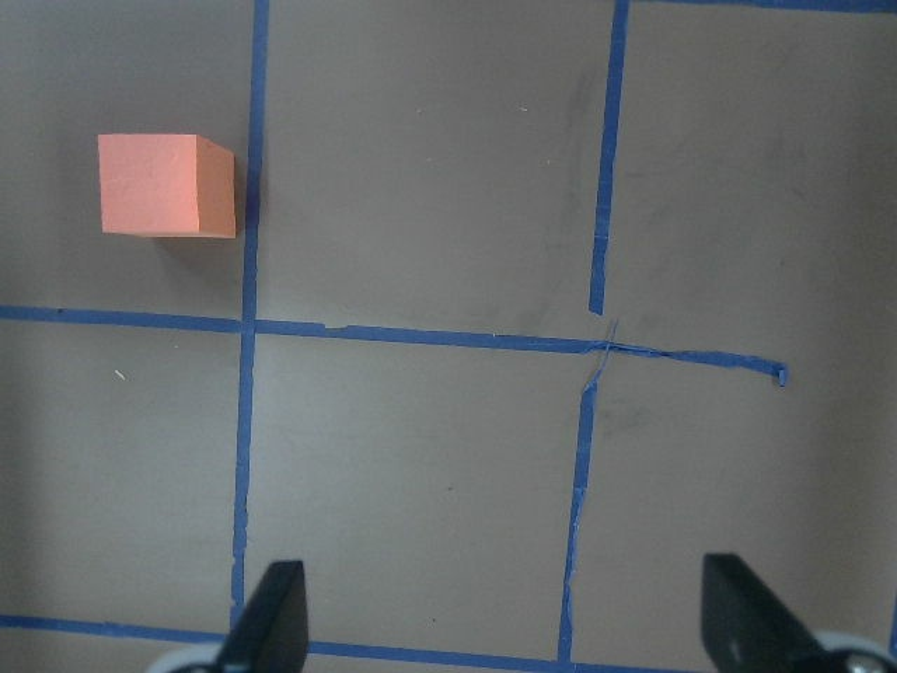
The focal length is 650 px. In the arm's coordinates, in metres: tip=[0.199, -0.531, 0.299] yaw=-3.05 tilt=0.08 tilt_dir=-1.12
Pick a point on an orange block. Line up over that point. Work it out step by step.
Orange block: at (166, 182)
Where the gripper would land: (484, 408)
Offset right in the image: about -0.188 m
Offset up in the image: about 0.150 m
Image right, in the arm's axes = (cos(yaw), sin(yaw)) = (cos(-3.05), sin(-3.05)) = (-0.996, -0.091)
Image up, in the arm's axes = (-sin(yaw), cos(yaw)) = (0.091, -0.996)
Move = offset right * image right + offset up * image up = -0.188 * (-0.996, -0.091) + 0.150 * (0.091, -0.996) = (0.201, -0.132) m
New position = tip + move = (0.199, -0.531) + (0.201, -0.132) = (0.400, -0.663) m
Distance to move = sqrt(0.201^2 + (-0.132)^2) = 0.240 m
Lined up before moving (within 0.02 m)? 0.240 >= 0.02, so no
